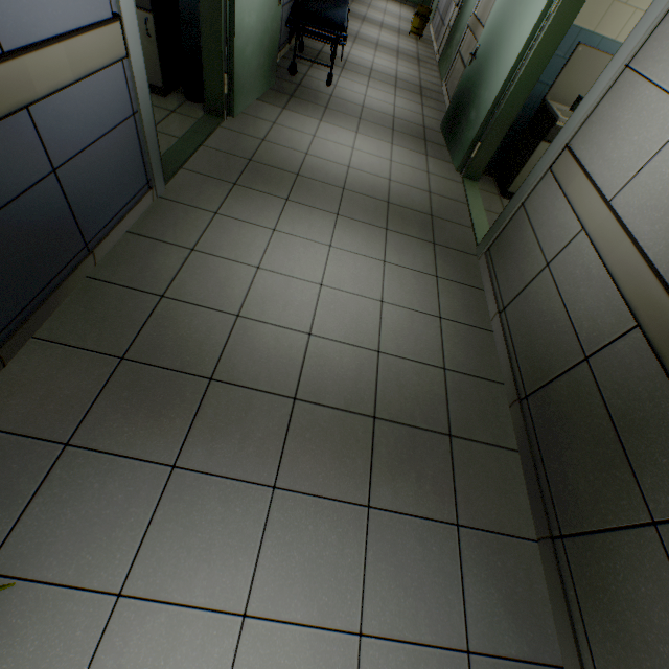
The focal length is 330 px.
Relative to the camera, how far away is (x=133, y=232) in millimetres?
2479

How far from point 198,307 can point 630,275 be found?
2.45m

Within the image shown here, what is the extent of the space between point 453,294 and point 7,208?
2917 millimetres

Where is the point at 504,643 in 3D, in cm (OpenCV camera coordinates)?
(78, 142, 153)

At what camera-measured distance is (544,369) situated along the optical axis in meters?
2.14

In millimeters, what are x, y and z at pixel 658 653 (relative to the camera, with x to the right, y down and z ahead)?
(1193, 1178, 1233)

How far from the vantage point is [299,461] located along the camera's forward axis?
1793 millimetres

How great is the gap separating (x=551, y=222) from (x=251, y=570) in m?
2.86

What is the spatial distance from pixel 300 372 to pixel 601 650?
6.14ft

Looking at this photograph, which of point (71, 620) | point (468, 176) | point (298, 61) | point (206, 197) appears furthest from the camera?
point (298, 61)

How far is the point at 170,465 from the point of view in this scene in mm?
1637

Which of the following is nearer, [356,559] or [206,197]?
[356,559]

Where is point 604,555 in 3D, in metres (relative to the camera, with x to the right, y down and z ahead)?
(1.21, 0.99, 1.50)

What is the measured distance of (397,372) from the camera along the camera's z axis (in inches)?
90.4

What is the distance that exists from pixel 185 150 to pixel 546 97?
4.10 metres

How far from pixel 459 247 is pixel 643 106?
164cm

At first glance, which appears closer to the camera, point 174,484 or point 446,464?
point 174,484

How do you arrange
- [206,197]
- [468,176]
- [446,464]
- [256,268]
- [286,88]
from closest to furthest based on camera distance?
[446,464], [256,268], [206,197], [468,176], [286,88]

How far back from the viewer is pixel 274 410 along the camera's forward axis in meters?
1.93

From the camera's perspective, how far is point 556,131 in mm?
3670

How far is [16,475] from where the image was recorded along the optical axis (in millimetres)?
1473

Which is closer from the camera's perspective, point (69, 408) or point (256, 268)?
point (69, 408)

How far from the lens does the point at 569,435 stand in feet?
6.03
